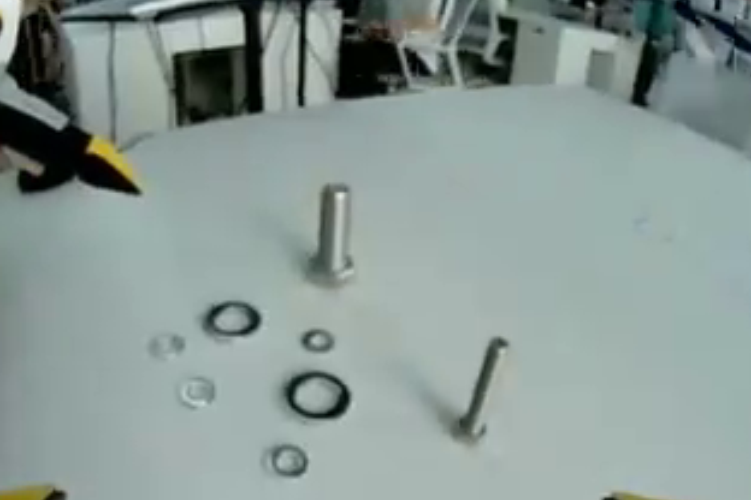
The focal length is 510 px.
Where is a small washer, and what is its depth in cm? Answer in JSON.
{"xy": [316, 378], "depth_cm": 26.9}
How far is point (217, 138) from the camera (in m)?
0.580
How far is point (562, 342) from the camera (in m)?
0.291
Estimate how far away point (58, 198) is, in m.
0.454
